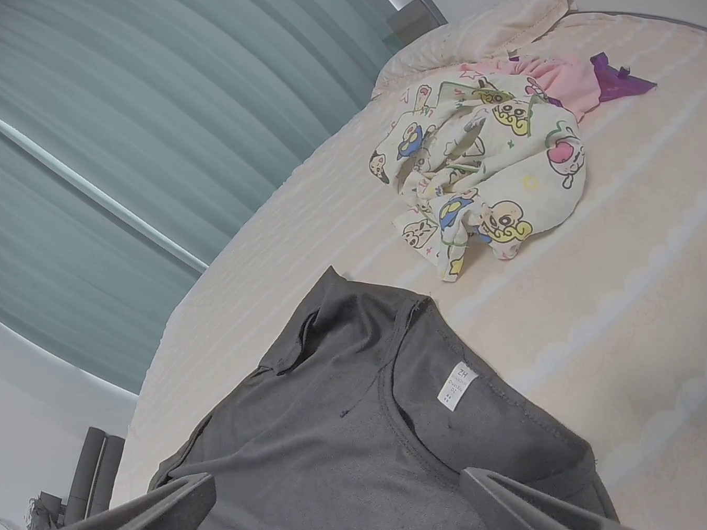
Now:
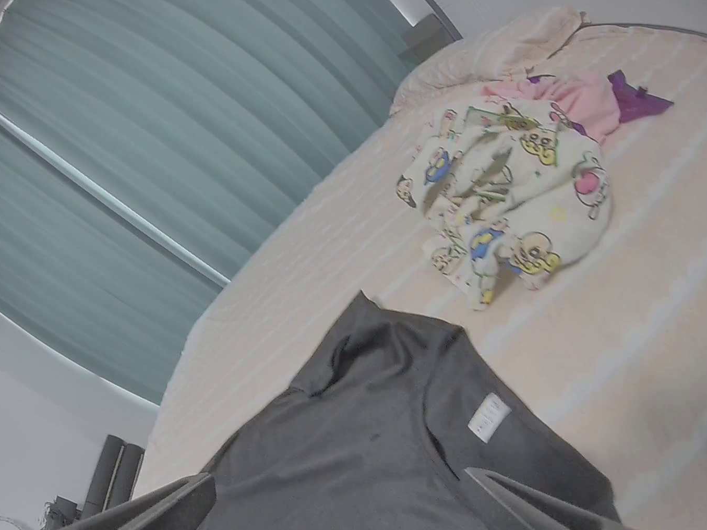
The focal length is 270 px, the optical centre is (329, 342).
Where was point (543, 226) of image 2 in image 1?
[514, 194]
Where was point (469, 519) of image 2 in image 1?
[439, 492]
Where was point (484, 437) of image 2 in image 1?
[451, 405]
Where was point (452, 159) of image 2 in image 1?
[425, 133]
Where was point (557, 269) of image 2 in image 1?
[529, 239]
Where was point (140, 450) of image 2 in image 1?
[121, 441]
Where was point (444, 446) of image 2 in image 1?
[413, 419]
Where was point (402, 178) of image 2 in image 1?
[375, 153]
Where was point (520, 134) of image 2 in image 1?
[494, 106]
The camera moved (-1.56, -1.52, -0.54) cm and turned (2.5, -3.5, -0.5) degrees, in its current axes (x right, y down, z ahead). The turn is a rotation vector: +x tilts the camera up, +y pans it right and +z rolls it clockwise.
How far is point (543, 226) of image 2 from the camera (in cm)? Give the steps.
In image 1: (514, 194)
Lens distortion: too large to triangulate
Depth by eye ≈ 17.8 cm
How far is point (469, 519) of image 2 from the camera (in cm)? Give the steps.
In image 1: (439, 492)
Lens distortion: too large to triangulate
Depth by eye ≈ 15.0 cm
